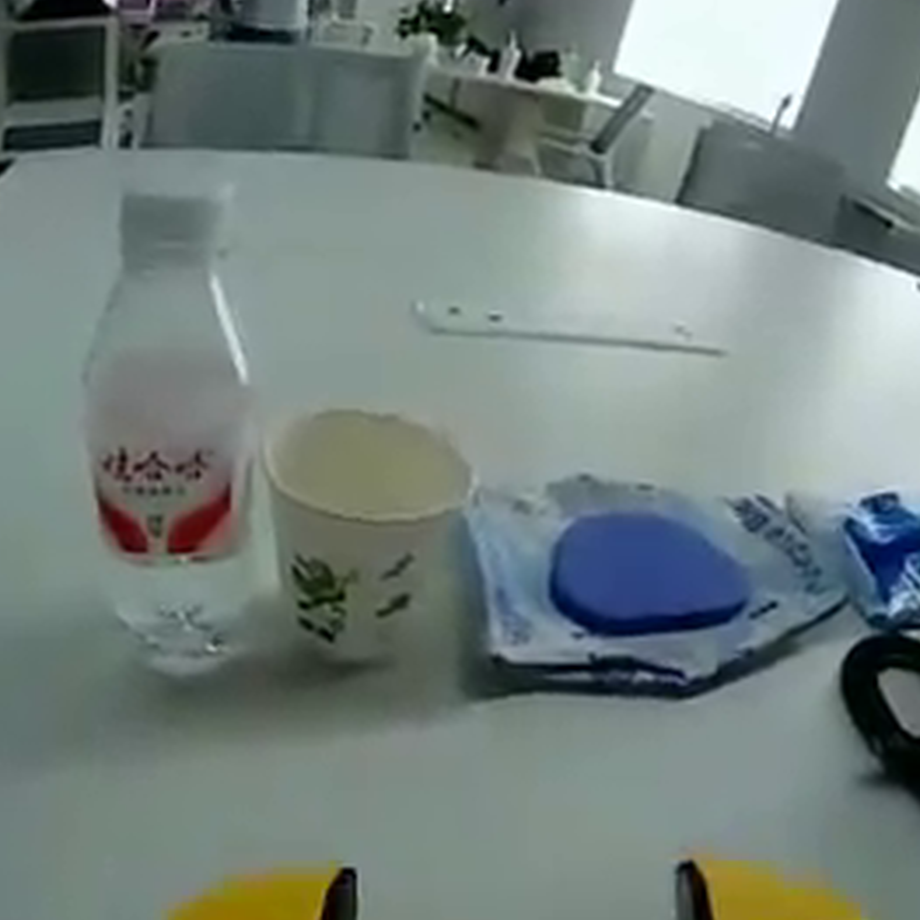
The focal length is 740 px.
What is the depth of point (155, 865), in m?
0.199
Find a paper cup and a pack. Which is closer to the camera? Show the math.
Paper cup: pixel (358, 529), depth ≈ 23.4 cm
Pack: pixel (907, 547), depth ≈ 42.6 cm
Compare the depths: 23.4 < 42.6
Closer to the camera: paper cup
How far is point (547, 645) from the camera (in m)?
0.303
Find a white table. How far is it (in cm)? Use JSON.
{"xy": [533, 243], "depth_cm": 78.0}
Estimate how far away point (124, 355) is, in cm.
17.8
